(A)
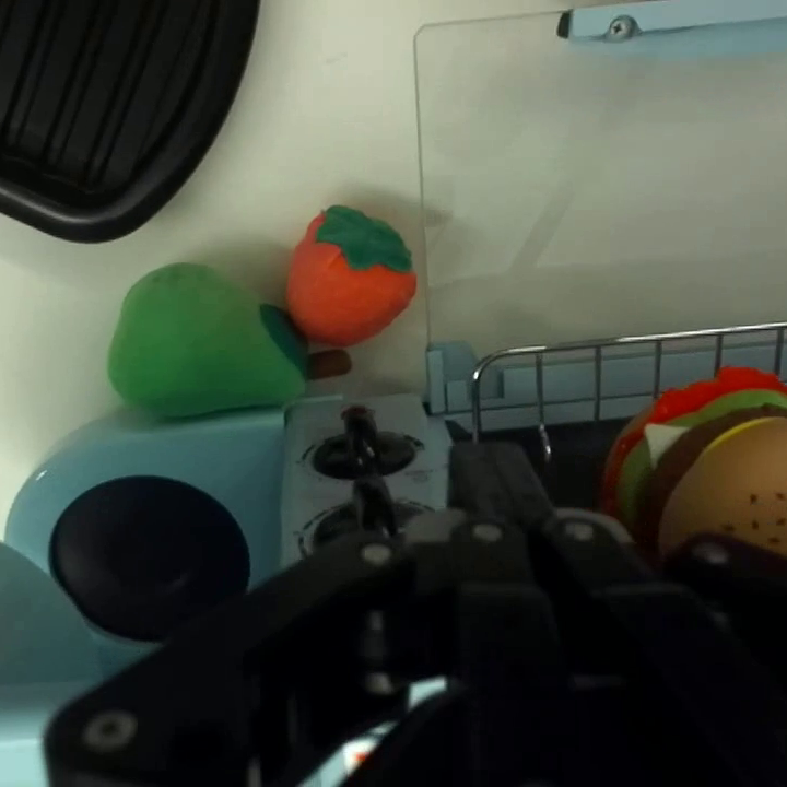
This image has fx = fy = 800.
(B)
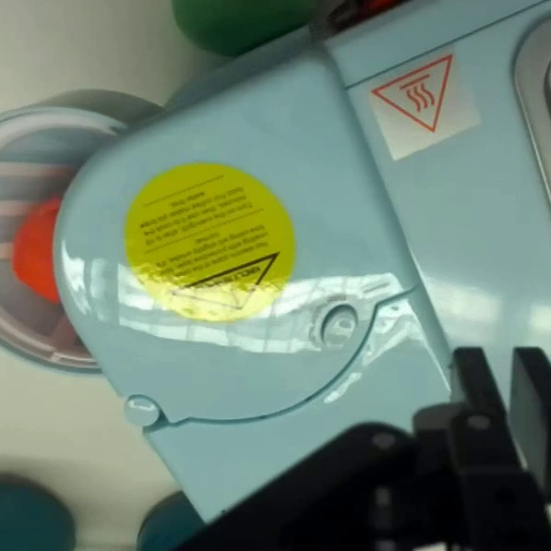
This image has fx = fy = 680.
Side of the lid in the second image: left.
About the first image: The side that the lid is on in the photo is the right.
